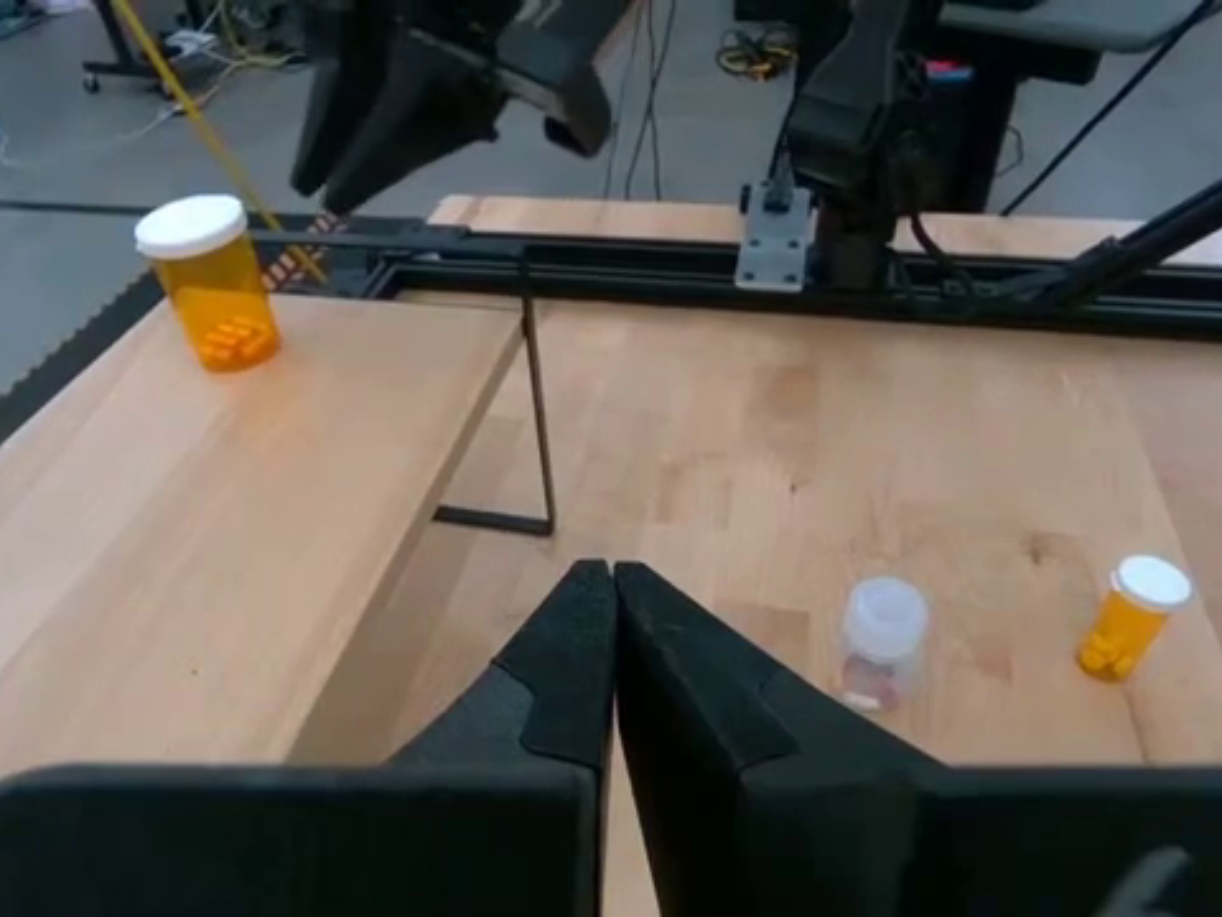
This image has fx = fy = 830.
To crop away whatever lies beyond the orange medicine bottle at (1149, 594), on the side opposite the white bottle at (882, 632), which edge of the image would you trim, right or left? Right
If you flipped this picture across its vertical axis, on which side of the orange medicine bottle at (1149, 594) would the white bottle at (882, 632) be: right or left? Right
